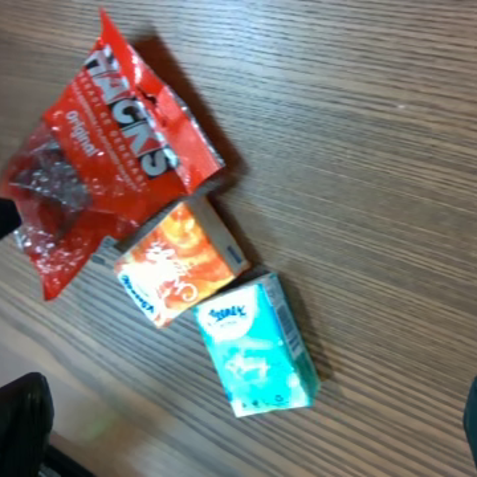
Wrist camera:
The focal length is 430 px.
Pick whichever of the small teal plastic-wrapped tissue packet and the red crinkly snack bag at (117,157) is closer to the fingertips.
small teal plastic-wrapped tissue packet
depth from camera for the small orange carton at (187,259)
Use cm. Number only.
24.2
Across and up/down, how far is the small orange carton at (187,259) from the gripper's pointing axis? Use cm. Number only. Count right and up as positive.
[-4.1, -4.0]
